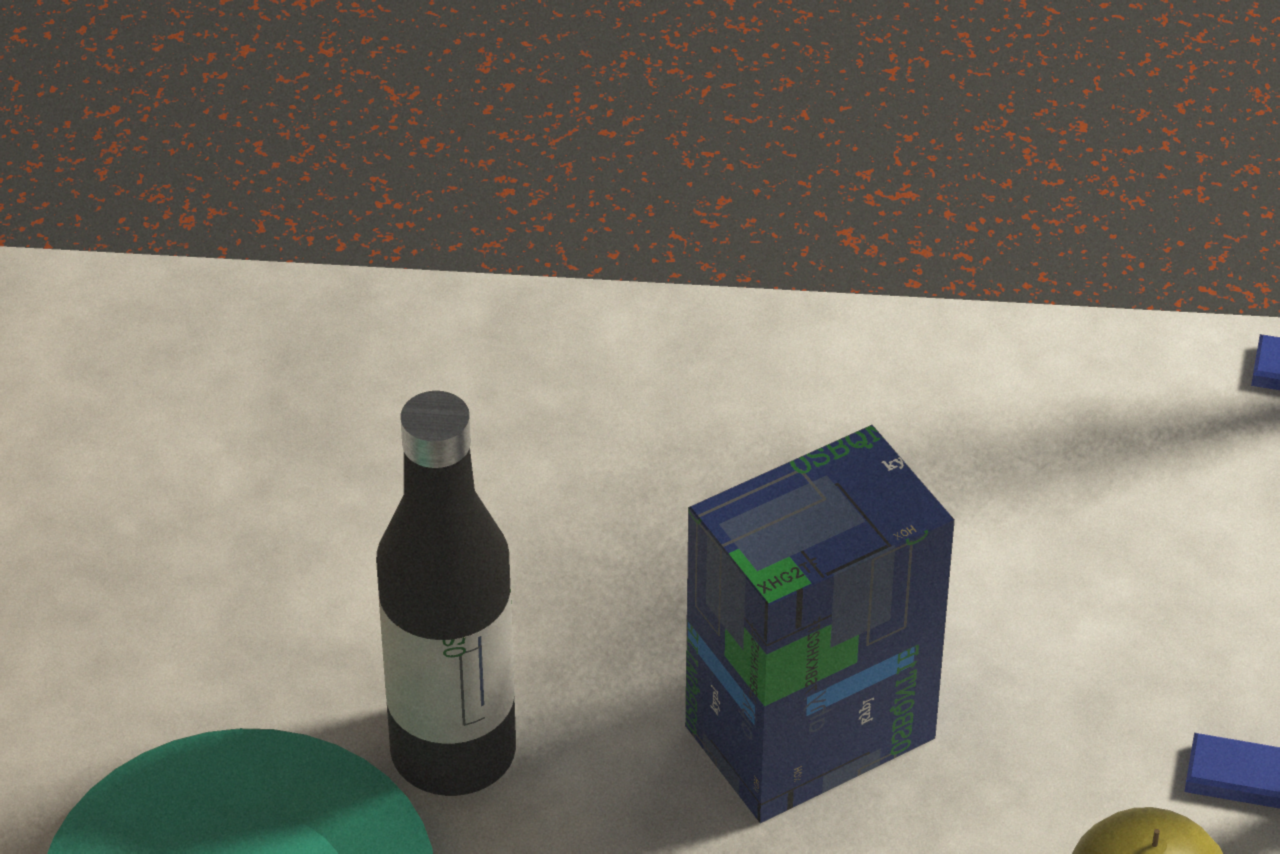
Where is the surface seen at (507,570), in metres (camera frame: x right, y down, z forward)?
(-0.060, 0.064, 1.805)

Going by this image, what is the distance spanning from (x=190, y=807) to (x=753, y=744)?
26.6 centimetres

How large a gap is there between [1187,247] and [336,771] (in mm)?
1286

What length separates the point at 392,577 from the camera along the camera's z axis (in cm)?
179.1

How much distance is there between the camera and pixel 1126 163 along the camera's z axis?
306.6 cm

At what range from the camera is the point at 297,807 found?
1876 millimetres

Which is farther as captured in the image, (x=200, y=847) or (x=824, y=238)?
(x=824, y=238)

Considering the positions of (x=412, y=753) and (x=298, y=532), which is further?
(x=298, y=532)

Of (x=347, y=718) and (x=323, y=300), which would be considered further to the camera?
(x=323, y=300)

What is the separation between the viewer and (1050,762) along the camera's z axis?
190.2 centimetres

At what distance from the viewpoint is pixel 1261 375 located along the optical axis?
6.753 feet

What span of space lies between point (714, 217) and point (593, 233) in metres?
0.093

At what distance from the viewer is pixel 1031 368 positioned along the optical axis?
2.076 metres

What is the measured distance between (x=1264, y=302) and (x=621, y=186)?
0.491 metres

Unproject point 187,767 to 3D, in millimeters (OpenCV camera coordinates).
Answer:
(-212, 160, 1884)

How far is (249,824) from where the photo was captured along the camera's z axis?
1872mm

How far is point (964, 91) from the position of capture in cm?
312.1
